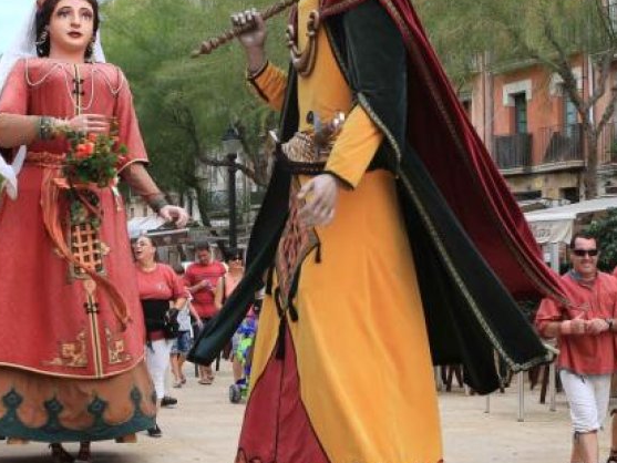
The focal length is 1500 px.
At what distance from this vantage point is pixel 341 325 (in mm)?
6433

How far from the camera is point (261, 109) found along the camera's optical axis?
3334cm

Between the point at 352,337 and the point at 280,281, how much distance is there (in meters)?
0.50

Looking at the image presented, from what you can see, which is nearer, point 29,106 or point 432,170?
point 432,170

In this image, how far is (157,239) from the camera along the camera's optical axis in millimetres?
28365

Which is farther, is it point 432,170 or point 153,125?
point 153,125

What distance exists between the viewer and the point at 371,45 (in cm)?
649

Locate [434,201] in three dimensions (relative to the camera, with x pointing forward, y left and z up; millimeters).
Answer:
(6656, -559, 135)

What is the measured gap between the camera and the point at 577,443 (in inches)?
345

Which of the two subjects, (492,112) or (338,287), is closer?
(338,287)

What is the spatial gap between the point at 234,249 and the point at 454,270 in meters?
18.7

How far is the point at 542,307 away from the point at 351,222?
8.95 feet

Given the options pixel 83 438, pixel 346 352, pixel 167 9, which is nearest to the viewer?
pixel 346 352

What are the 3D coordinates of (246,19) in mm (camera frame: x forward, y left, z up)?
(7084, 294, 1005)

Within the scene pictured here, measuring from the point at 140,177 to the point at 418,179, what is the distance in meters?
3.31

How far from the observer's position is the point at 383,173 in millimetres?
6703

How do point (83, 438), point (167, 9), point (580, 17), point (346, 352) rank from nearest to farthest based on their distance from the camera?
point (346, 352)
point (83, 438)
point (580, 17)
point (167, 9)

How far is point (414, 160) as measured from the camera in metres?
6.70

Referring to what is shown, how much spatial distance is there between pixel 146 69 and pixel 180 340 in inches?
833

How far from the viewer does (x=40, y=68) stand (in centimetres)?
942

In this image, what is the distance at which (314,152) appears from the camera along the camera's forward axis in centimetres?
666

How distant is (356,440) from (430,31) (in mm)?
19793

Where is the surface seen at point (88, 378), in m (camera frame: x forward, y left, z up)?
(9.30, 1.37, -0.91)
